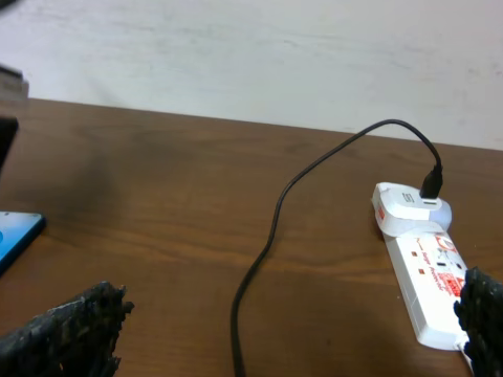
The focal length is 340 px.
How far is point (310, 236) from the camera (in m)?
0.36
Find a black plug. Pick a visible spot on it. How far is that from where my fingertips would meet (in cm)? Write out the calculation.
Where the fingertips would meet: at (280, 311), depth ≈ 9.5 cm
Black plug: at (432, 184), depth ≈ 36.7 cm
Forward = object depth - fingertip depth = 36.7 - 9.5 = 27.2 cm
Right of the fingertips ≈ 16.4 cm
Down from the fingertips ≈ -3.7 cm
Total distance = √(forward² + right² + down²) = √(27.2² + 16.4² + (-3.7)²) = 32.0 cm
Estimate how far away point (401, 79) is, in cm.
54.6
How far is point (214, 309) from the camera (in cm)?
27.6
